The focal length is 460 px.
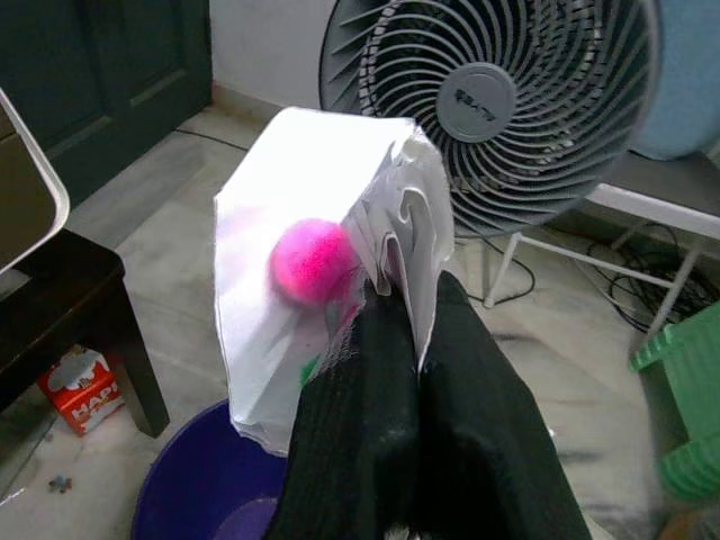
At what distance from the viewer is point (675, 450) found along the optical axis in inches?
35.25

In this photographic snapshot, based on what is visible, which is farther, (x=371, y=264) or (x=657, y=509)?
(x=657, y=509)

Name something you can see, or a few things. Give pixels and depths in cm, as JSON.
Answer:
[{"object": "white wrapper", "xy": [298, 169], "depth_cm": 12.3}]

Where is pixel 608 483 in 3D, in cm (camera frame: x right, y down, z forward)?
(47.7, 41.5, 87.2)

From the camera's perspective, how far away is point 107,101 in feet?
3.474

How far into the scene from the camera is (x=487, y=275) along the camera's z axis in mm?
1180

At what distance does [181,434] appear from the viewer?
50.5 centimetres

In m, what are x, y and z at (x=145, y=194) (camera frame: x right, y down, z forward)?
(-0.539, -0.182, 1.164)

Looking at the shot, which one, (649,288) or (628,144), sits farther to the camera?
(649,288)

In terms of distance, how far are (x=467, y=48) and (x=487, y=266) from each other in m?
0.913

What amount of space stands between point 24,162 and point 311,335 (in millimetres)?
353

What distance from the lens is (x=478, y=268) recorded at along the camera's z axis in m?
1.193

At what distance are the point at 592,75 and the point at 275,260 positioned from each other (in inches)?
12.99

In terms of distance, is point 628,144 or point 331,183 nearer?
point 331,183

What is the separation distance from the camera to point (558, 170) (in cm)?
38.1

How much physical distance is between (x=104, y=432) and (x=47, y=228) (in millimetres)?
553

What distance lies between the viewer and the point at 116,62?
1.043 metres

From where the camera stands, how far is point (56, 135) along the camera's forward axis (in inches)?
37.60
